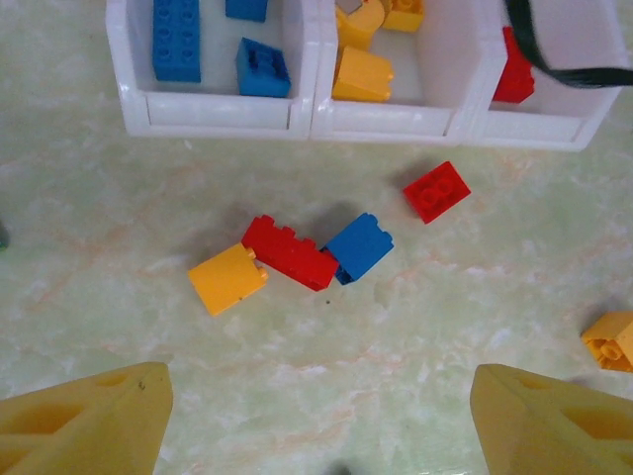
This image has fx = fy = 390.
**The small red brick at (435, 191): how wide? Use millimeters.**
approx. 31 millimeters

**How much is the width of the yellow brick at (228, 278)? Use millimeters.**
approx. 39 millimeters

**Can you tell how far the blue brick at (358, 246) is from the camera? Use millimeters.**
approx. 264 millimeters

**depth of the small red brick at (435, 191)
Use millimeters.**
approx. 300 millimeters

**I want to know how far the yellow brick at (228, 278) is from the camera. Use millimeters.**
approx. 241 millimeters

